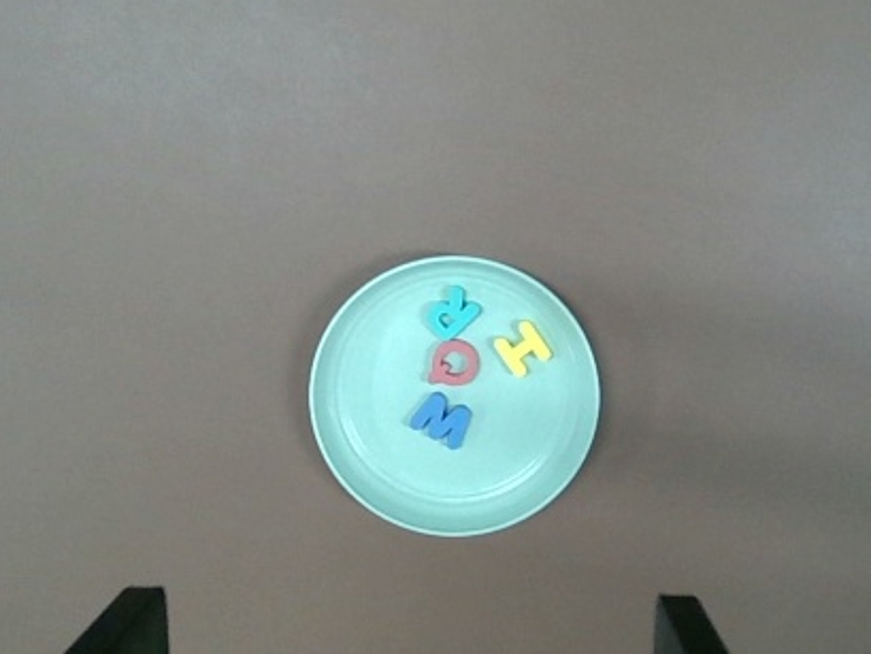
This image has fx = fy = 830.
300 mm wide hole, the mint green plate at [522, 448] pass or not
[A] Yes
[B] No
A
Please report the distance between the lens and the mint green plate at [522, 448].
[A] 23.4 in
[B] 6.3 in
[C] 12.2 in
A
